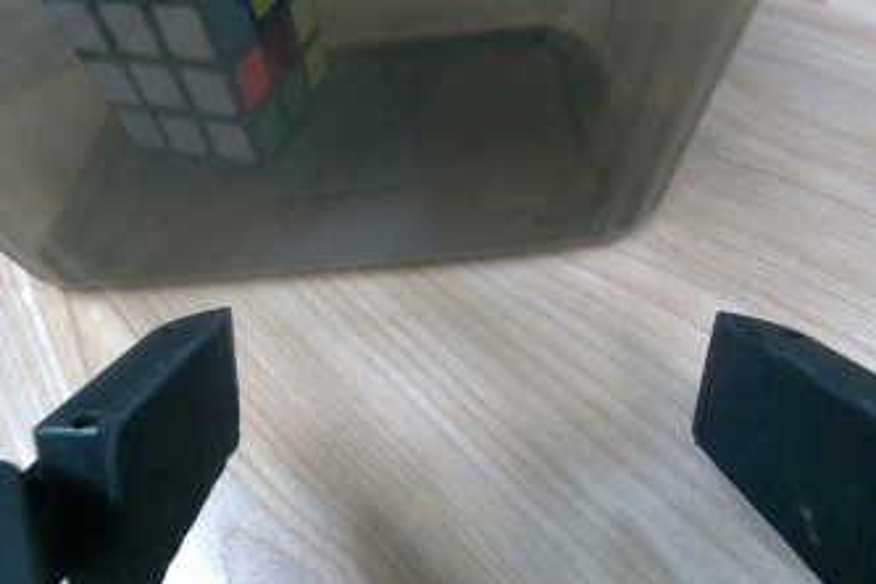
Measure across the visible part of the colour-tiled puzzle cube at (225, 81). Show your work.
Actual span ≈ 4.4 cm
Opposite edges: (93, 81), (322, 81)
Span in the image = 322 - 93 = 229 px
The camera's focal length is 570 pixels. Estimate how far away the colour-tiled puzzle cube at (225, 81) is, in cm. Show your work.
Depth = focal length · actual span / span in the image = 570 · 4.4 / 229 = 11.0 cm
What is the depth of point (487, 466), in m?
0.131
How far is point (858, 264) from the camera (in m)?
0.151
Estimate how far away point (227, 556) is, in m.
0.125
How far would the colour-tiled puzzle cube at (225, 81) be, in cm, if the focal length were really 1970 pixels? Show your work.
Depth = focal length · actual span / span in the image = 1970 · 4.4 / 229 = 37.9 cm
